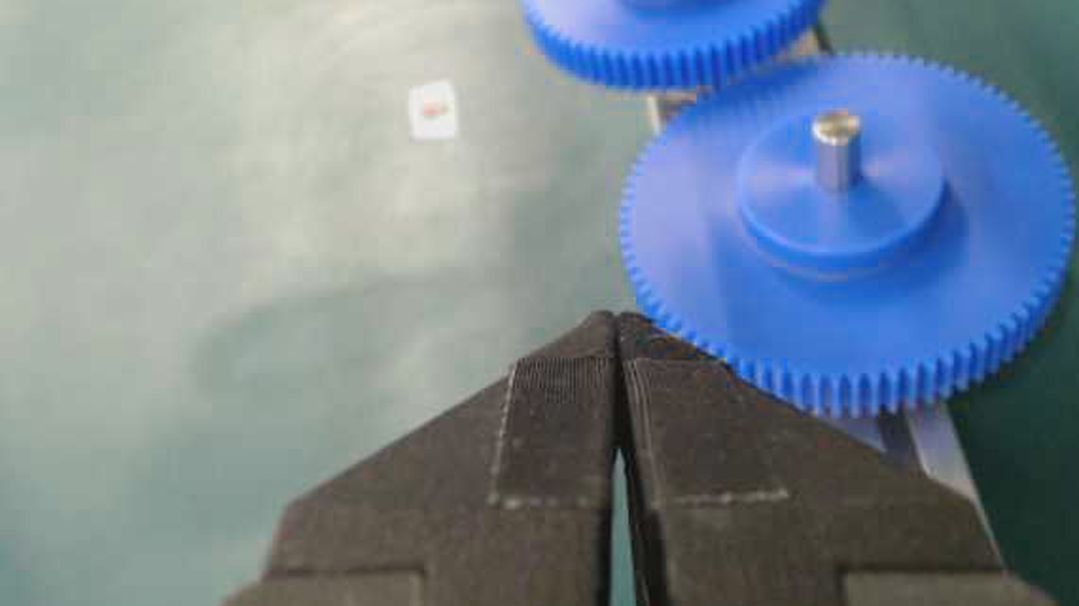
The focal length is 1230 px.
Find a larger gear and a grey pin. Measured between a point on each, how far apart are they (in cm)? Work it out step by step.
Larger gear: pixel (847, 228), depth ≈ 31.5 cm
Grey pin: pixel (833, 152), depth ≈ 31.1 cm
Difference in the image plane ≈ 1.9 cm
Depth difference = 31.5 - 31.1 = 0.4 cm
Straight-line distance = sqrt(difference in the image plane^2 + depth difference^2) = sqrt(1.9^2 + 0.4^2) = 1.9 cm
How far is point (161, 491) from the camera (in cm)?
37.3
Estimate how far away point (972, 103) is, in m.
0.35
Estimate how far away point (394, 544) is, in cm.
8.5
